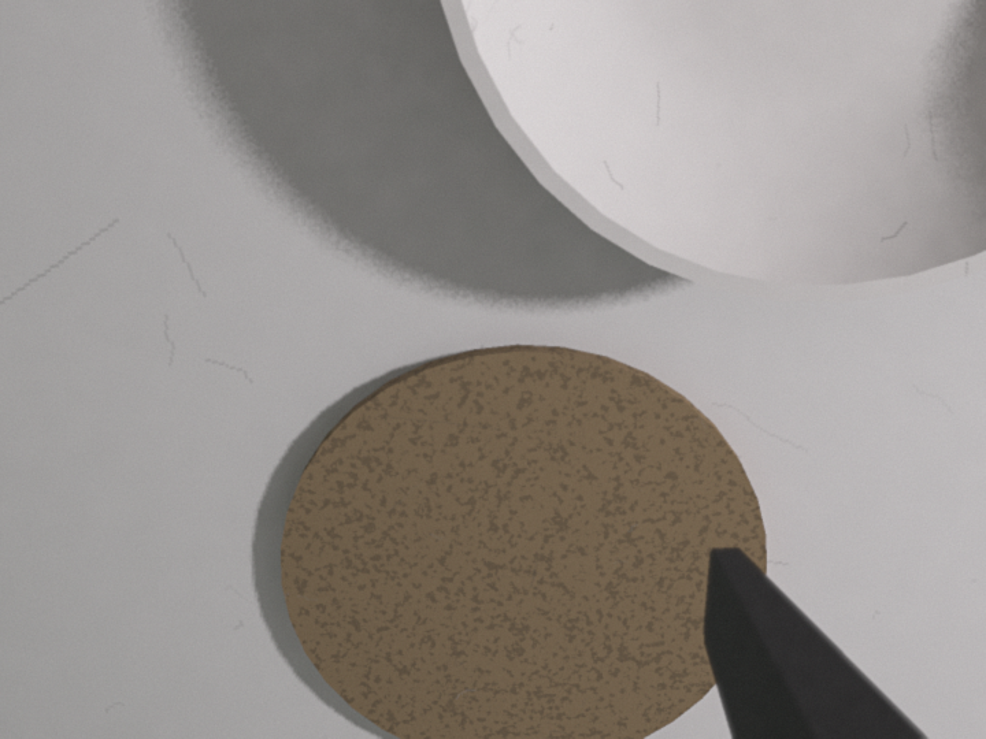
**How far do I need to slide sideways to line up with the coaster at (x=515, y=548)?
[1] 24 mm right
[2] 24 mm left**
1

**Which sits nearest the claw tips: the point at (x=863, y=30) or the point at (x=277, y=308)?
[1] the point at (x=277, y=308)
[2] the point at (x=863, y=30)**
1

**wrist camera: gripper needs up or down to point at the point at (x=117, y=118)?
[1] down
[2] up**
2

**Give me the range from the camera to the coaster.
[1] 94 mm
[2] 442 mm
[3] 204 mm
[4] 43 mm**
3

